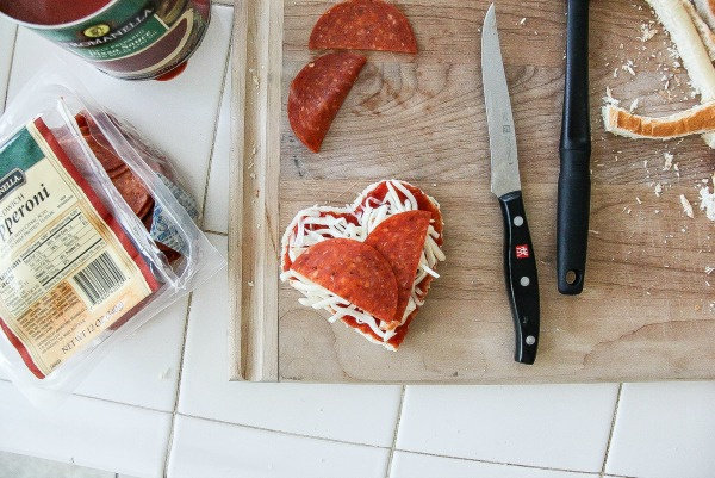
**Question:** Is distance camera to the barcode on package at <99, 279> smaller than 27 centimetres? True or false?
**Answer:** False

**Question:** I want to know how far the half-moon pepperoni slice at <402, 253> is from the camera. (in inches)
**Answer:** Approximately 26.8 inches

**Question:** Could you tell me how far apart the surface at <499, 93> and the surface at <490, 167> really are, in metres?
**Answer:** Approximately 0.049 metres

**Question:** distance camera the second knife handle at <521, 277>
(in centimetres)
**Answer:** Approximately 71.3 centimetres

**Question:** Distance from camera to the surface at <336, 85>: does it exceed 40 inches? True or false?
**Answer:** False

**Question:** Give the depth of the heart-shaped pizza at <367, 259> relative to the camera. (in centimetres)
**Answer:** Approximately 67.8 centimetres

